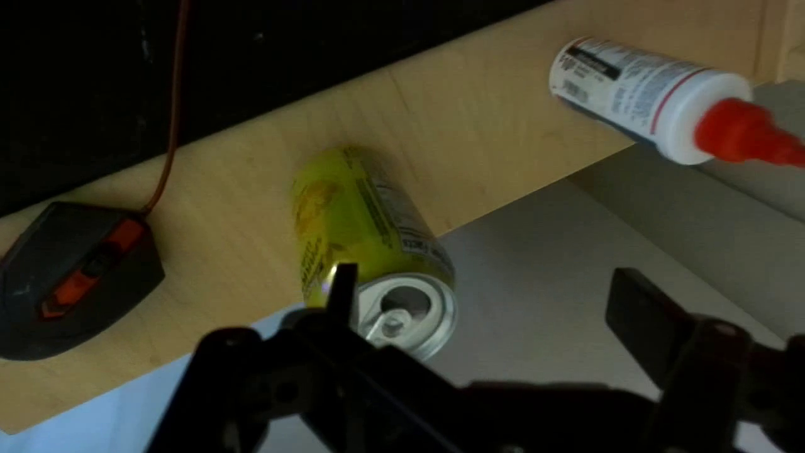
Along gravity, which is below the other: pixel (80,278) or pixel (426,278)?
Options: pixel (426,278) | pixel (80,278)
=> pixel (80,278)
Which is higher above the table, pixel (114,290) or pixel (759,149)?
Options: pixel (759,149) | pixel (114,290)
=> pixel (759,149)
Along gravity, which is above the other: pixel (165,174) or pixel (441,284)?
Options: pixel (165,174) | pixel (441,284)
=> pixel (441,284)
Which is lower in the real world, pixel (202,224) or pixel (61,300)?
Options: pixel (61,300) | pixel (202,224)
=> pixel (202,224)
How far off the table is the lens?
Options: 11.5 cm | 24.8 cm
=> 24.8 cm
